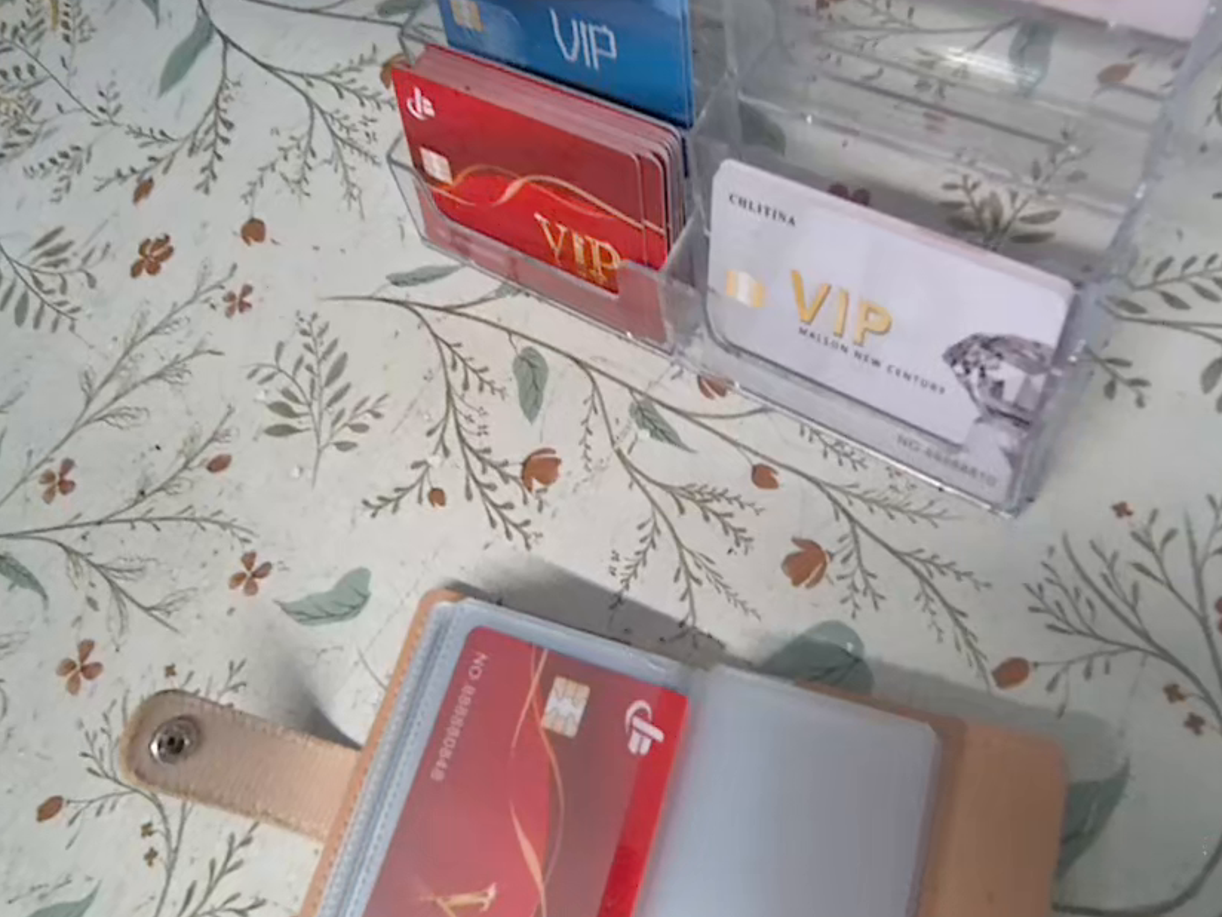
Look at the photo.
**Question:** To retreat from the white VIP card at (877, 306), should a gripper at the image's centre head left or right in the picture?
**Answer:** Left.

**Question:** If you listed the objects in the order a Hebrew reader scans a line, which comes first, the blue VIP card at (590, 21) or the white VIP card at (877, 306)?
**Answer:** The white VIP card.

